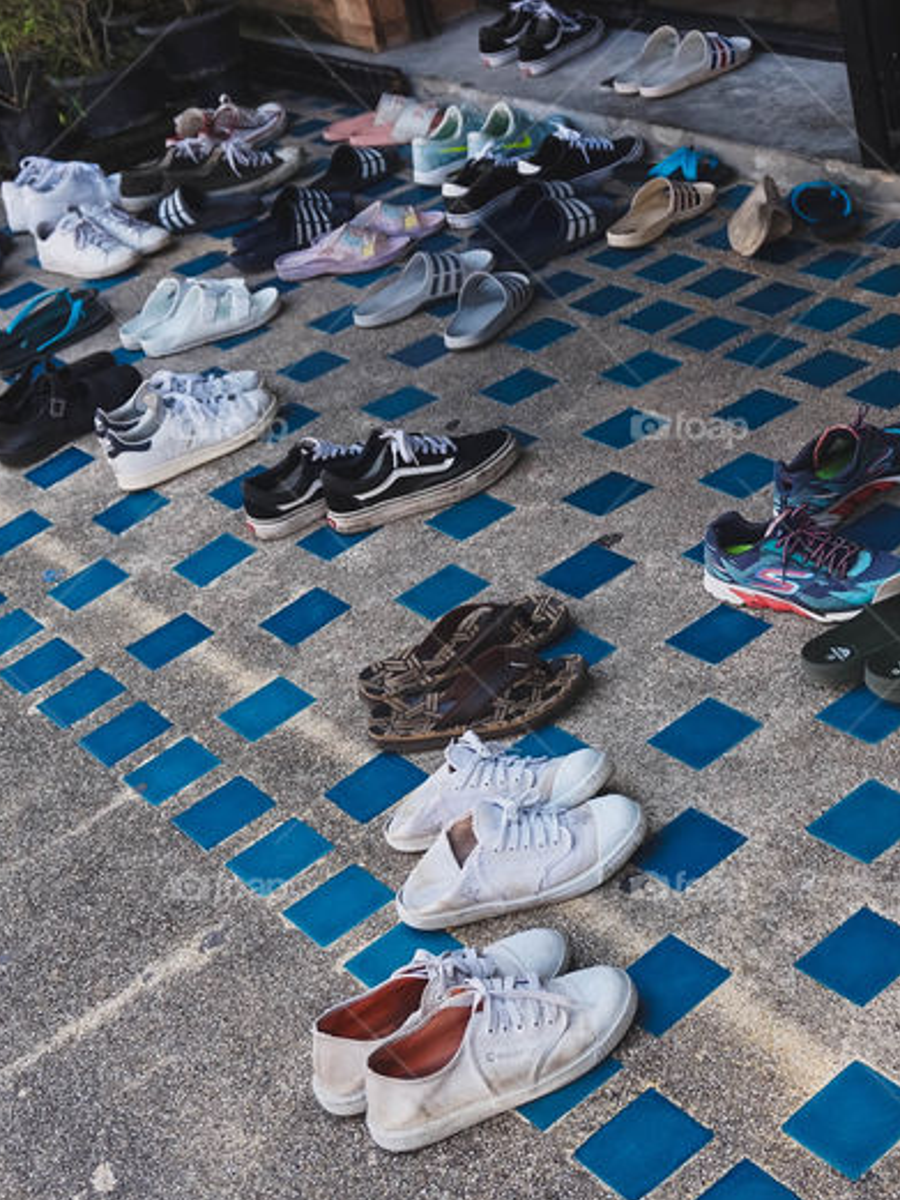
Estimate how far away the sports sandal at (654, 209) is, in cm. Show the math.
Edges: (607, 244), (713, 184)
Real size parallel to the image plane: about 32.5 cm
Size in pixels = sqrt((713 - 607)^2 + (244 - 184)^2) = 122 px
Focal length: about 1760 px
Depth = focal length * real size / size in pixels = 1760 * 32.5 / 122 = 468.9 cm
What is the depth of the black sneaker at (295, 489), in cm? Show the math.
Edges: (247, 523), (364, 443)
Real size parallel to the image plane: about 29.9 cm
Size in pixels = sqrt((364 - 247)^2 + (523 - 443)^2) = 142 px
Depth = focal length * real size / size in pixels = 1760 * 29.9 / 142 = 370.6 cm
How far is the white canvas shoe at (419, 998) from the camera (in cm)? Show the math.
Edges: (318, 1104), (561, 931)
Real size parallel to the image plane: about 39.4 cm
Size in pixels = sqrt((561 - 318)^2 + (1104 - 931)^2) = 298 px
Depth = focal length * real size / size in pixels = 1760 * 39.4 / 298 = 232.7 cm
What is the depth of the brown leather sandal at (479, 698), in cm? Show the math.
Edges: (379, 747), (582, 657)
Real size parallel to the image plane: about 37.8 cm
Size in pixels = sqrt((582 - 379)^2 + (747 - 657)^2) = 222 px
Depth = focal length * real size / size in pixels = 1760 * 37.8 / 222 = 299.7 cm
